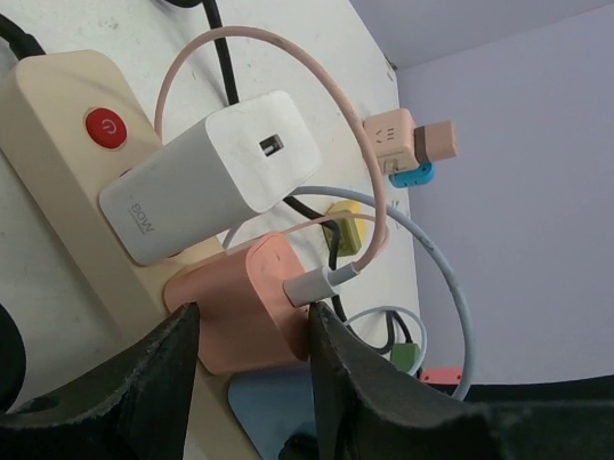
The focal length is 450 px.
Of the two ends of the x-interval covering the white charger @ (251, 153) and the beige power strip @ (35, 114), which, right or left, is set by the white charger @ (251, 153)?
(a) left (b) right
(b) right

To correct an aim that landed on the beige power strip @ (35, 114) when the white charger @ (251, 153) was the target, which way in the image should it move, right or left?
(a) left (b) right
(b) right

